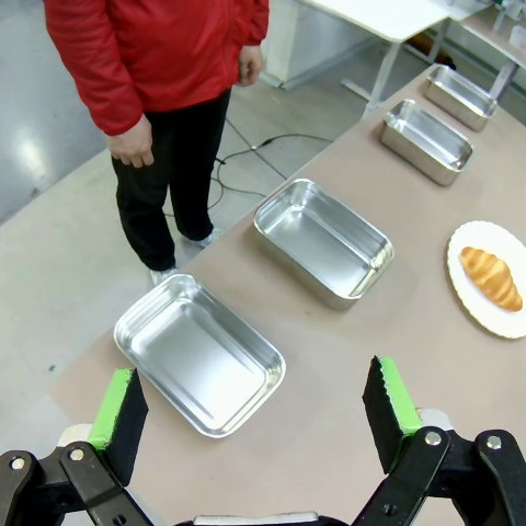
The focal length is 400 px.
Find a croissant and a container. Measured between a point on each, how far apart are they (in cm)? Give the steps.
Croissant: pixel (491, 274), depth ≈ 53.2 cm
Container: pixel (323, 241), depth ≈ 58.8 cm
Gap in the image plane ≈ 27.7 cm
Depth gap = 58.8 - 53.2 = 5.6 cm
Distance = sqrt(gap in the image plane^2 + depth gap^2) = sqrt(27.7^2 + 5.6^2) = 28.3 cm
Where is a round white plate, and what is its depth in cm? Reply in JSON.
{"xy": [486, 236], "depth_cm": 60.4}
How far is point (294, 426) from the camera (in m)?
0.46
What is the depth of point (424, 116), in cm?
70.8
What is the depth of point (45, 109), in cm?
200.5
